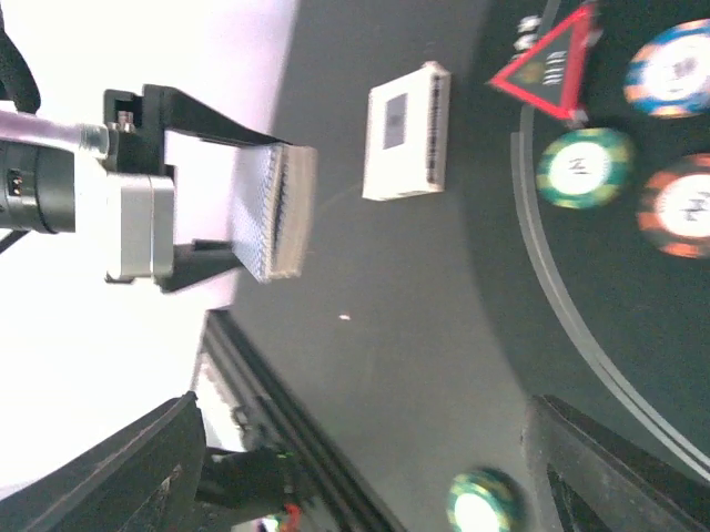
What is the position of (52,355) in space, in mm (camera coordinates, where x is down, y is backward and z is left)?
(119, -581, 403)

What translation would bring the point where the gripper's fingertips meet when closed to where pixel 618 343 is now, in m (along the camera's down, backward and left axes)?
(0.004, -0.118, -0.130)

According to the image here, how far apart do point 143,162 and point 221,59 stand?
408 millimetres

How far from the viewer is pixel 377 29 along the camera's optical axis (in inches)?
15.32

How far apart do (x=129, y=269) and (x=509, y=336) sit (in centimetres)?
20.9

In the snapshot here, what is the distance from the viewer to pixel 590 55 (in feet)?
0.766

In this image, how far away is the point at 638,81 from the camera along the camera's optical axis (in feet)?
0.662

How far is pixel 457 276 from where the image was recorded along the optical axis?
29.8 cm

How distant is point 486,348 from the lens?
275 millimetres

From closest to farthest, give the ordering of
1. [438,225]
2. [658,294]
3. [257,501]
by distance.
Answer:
[658,294], [438,225], [257,501]

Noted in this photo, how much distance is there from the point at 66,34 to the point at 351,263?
1.332ft

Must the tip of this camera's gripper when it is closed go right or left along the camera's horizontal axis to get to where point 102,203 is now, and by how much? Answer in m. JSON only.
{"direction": "left", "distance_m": 0.098}

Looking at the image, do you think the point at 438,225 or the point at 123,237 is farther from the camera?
the point at 438,225

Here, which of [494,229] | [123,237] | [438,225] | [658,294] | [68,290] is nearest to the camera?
[123,237]

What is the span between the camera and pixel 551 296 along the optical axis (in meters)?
0.242

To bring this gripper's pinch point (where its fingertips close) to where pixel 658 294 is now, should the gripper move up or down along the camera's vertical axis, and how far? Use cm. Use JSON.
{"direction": "up", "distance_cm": 2.1}

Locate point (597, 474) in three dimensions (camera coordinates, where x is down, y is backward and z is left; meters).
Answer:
(0.032, -0.065, -0.038)

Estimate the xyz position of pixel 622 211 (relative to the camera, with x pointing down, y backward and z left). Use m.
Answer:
(-0.028, -0.216, -0.137)

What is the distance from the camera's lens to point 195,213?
59.9cm

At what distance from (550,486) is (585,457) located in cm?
1.7

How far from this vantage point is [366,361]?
36.9 centimetres

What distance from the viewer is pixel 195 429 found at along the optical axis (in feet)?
0.298

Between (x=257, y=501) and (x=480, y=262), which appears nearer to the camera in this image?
(x=480, y=262)

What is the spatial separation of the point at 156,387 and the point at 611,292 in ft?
2.172

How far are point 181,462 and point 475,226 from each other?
24.4cm

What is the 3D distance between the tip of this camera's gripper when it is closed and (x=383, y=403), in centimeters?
26.5

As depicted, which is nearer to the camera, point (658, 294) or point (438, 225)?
point (658, 294)
